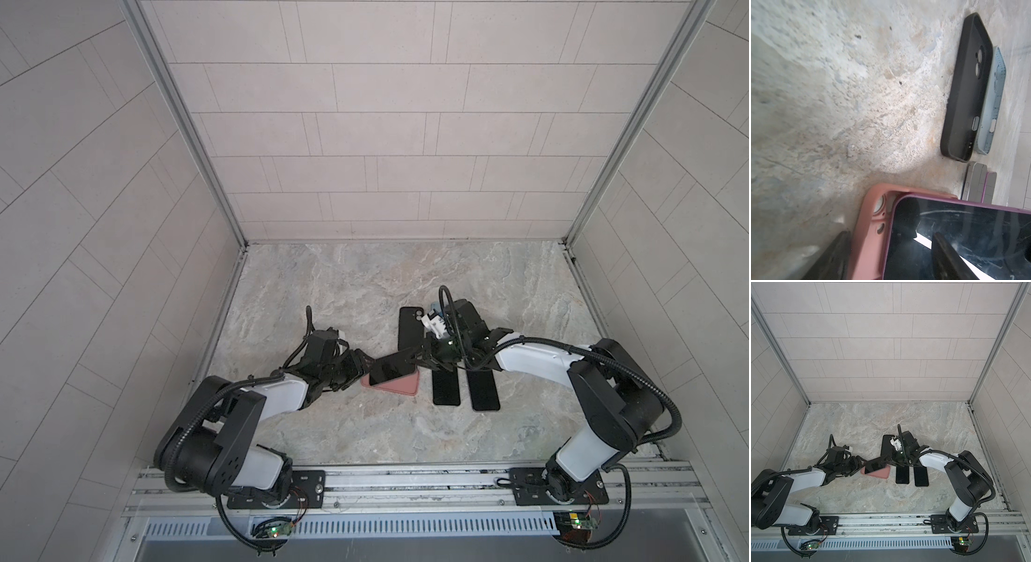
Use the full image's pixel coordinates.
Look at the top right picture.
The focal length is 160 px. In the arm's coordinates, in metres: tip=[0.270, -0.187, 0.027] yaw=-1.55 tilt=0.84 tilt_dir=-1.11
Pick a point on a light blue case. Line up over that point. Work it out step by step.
Light blue case: at (994, 97)
Spot straight below the gripper: (874, 229)
Offset right in the picture: about 0.275 m
Offset up in the picture: about 0.109 m
Picture right, in the arm's axes = (cos(yaw), sin(yaw)) = (cos(-1.55), sin(-1.55)) = (0.021, -1.000)
Picture up, in the arm's axes = (-sin(yaw), cos(yaw)) = (1.000, 0.021)
Move = offset right * picture right + offset up * picture up = 0.275 * (0.021, -1.000) + 0.109 * (1.000, 0.021) = (0.115, -0.273) m
Goal = tip + move = (0.270, -0.187) + (0.115, -0.273) = (0.385, -0.460) m
Length of the move = sqrt(0.115^2 + (-0.273)^2) = 0.296 m
Lined up before the move (within 0.02 m)? 0.296 >= 0.02, so no
